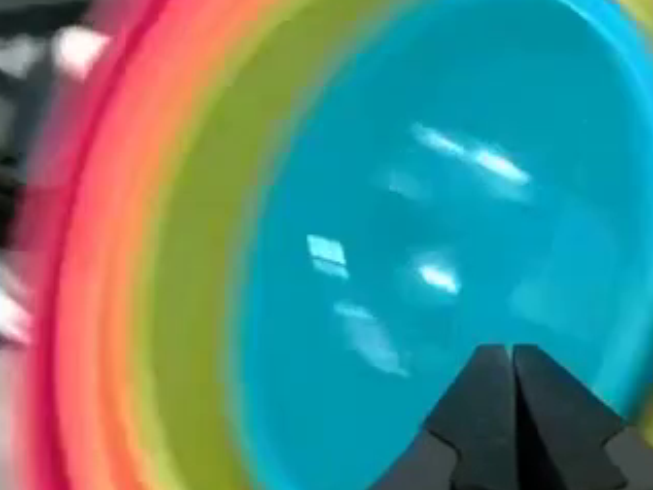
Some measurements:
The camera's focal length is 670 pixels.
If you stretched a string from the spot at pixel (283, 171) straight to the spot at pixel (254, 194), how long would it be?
0.5 in
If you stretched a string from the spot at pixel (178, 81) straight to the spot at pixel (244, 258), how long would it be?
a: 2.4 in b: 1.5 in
a
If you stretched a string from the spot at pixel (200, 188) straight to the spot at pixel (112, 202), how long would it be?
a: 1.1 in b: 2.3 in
a
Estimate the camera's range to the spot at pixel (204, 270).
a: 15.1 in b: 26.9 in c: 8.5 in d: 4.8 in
c
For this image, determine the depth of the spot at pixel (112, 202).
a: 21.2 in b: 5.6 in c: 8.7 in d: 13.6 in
c
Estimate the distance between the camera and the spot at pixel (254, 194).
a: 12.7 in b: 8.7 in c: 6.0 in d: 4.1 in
b
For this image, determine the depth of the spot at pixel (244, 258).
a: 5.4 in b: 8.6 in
b
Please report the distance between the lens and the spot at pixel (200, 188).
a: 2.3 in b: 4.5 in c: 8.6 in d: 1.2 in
c
